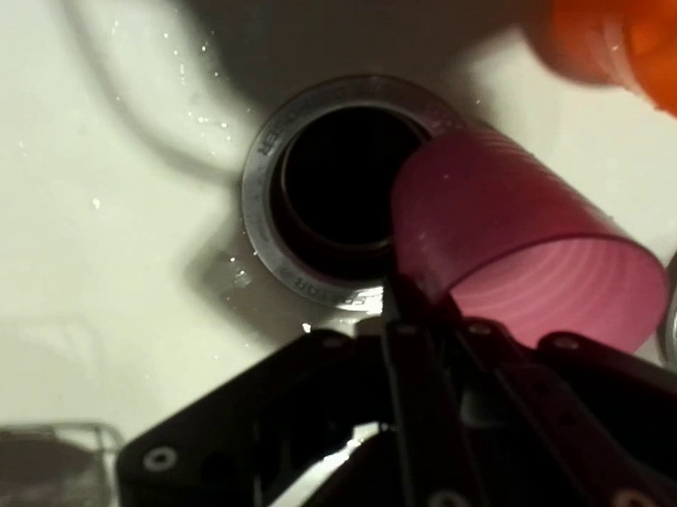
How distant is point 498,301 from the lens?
0.591 ft

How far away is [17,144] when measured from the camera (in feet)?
0.723

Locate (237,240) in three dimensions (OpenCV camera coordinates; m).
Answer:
(-0.048, -0.006, 0.243)

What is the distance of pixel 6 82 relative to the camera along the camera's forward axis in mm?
210

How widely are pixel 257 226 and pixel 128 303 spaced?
0.077 metres

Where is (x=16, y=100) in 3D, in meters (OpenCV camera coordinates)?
(-0.136, -0.065, 0.213)

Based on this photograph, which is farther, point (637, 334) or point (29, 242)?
point (29, 242)

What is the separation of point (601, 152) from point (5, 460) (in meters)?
0.340

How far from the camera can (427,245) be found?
0.153m

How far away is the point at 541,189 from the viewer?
0.147 m

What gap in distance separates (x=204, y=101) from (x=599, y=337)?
0.568 feet

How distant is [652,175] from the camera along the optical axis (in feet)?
0.782

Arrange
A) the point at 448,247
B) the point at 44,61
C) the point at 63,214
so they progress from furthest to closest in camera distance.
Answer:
the point at 63,214 → the point at 44,61 → the point at 448,247

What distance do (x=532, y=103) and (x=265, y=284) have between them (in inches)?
5.71

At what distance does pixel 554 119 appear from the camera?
0.227 metres

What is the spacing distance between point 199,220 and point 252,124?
0.169 feet

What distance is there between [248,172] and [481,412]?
0.511 ft

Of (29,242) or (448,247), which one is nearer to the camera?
(448,247)

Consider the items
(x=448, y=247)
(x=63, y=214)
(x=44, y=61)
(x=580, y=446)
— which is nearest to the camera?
(x=580, y=446)

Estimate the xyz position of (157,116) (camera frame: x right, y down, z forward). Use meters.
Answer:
(-0.078, -0.059, 0.219)

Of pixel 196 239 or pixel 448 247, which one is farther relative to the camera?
pixel 196 239

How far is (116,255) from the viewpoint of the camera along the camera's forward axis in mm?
243

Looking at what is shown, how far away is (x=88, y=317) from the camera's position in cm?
25.4
